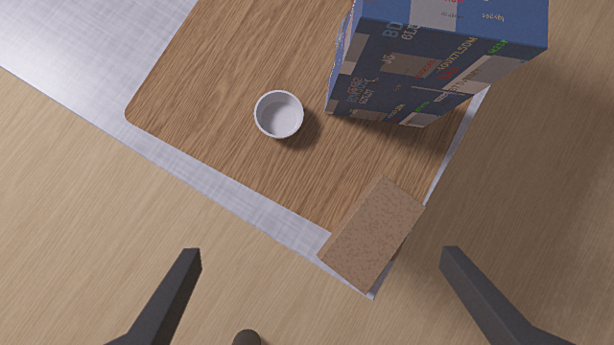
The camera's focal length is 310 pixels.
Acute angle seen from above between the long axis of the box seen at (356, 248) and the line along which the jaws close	52 degrees
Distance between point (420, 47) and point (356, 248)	204 millimetres
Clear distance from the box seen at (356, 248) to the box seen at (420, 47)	74 millimetres
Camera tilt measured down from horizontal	81 degrees
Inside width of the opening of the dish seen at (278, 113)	53 millimetres
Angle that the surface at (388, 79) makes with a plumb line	0 degrees
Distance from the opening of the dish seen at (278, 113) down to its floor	19 millimetres
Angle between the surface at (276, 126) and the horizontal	0 degrees
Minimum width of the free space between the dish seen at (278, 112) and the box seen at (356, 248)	107 millimetres
